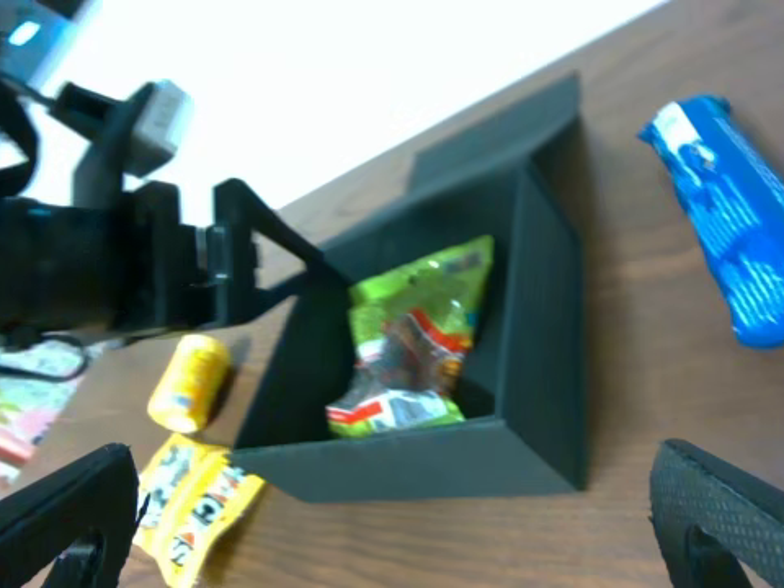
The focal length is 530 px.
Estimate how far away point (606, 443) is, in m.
0.268
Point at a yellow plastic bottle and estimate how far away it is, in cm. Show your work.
Pixel: (191, 378)
Opposite edges: (170, 428), (214, 339)
Size in the image = sqrt((214 - 170)^2 + (428 - 339)^2) = 99 px
Actual size: about 9.9 cm
Depth = focal length * actual size / size in the image = 530 * 9.9 / 99 = 53.0 cm
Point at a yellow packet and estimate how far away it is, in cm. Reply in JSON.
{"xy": [203, 492], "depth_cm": 42.2}
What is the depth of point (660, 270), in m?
0.312
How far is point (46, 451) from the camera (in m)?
0.836
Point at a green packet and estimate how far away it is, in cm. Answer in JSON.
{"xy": [417, 302], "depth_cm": 36.6}
